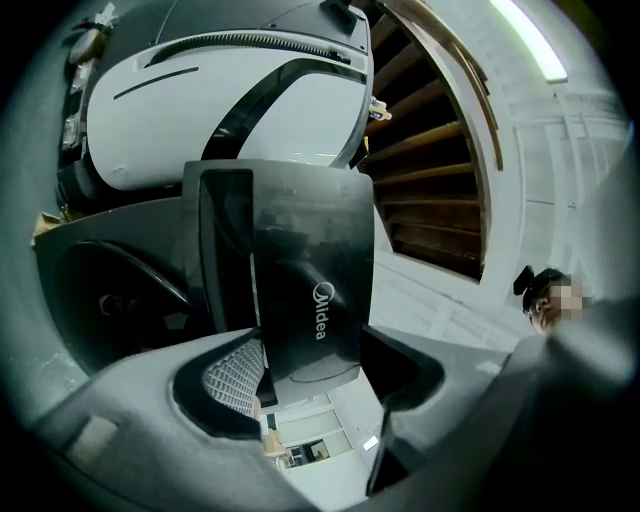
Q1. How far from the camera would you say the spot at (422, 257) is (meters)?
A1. 1.738 meters

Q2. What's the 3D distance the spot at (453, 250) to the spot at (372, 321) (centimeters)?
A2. 221.4 centimeters

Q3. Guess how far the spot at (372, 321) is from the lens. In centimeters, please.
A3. 287.4 centimeters

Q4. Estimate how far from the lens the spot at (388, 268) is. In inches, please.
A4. 83.4 inches

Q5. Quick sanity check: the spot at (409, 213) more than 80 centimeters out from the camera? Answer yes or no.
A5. yes

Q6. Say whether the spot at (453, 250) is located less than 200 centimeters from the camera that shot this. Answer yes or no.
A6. yes

